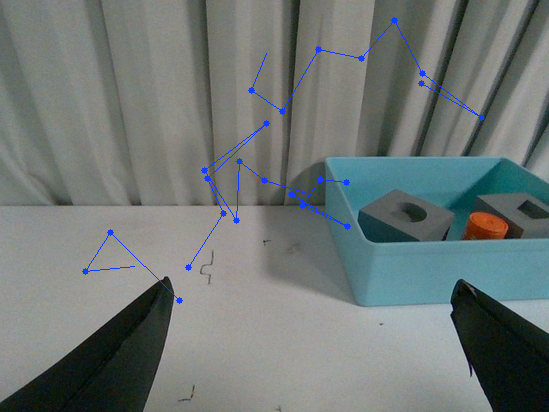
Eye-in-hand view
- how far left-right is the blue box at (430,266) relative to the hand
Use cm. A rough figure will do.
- right by 17 centimeters
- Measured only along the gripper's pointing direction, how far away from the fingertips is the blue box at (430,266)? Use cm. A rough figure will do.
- 22 centimeters
